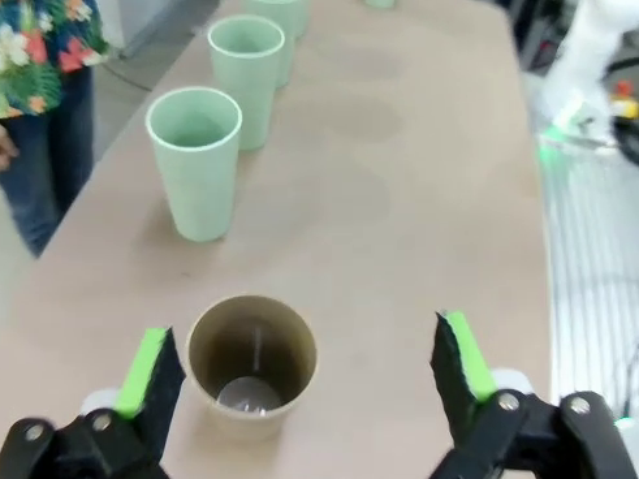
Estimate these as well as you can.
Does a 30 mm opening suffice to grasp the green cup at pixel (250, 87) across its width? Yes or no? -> No.
